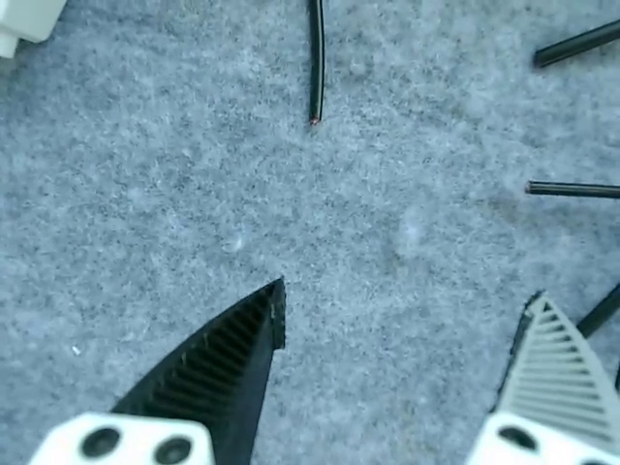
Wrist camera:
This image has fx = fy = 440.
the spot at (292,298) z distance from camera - 14.0 cm.
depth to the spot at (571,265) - 13.8 cm.
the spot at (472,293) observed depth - 13.9 cm.
